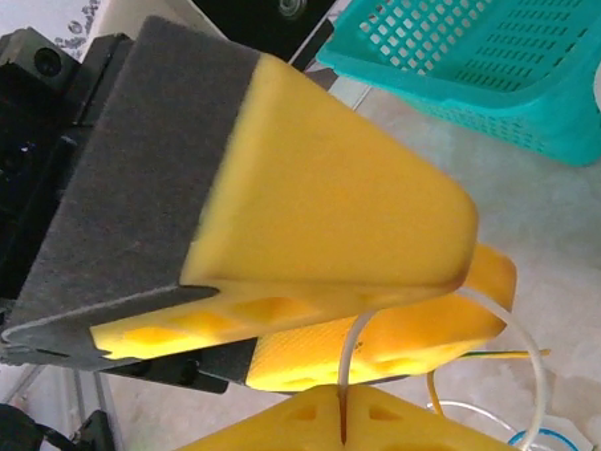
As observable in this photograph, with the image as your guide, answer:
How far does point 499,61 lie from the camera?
43.2cm

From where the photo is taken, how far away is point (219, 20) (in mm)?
135

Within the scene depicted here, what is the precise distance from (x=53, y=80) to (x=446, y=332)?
9.5 cm

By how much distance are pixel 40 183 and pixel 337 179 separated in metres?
0.064

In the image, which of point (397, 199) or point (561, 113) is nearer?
point (397, 199)

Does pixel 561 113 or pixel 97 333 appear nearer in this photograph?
pixel 97 333

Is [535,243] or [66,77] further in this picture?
[535,243]

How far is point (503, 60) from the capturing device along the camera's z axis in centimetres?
43.1

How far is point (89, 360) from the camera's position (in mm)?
100

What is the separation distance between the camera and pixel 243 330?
0.084m

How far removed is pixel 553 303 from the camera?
0.290 meters

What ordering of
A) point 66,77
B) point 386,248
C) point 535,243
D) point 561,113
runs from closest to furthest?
point 386,248 < point 66,77 < point 561,113 < point 535,243

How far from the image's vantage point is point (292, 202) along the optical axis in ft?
0.223

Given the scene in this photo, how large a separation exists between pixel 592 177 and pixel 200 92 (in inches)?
12.28

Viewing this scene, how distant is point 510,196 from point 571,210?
46mm

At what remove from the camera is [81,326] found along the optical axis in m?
0.078

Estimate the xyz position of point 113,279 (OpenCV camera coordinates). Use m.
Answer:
(-0.025, 0.007, 0.071)

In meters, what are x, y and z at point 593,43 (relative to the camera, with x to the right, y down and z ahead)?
(0.138, -0.086, 0.233)

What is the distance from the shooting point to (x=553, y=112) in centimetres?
25.2

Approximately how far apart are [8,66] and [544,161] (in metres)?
0.333

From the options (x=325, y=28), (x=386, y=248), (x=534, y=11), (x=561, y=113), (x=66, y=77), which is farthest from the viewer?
(x=534, y=11)

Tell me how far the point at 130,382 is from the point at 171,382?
1.506 ft

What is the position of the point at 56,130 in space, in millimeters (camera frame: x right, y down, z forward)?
(-48, -19, 107)
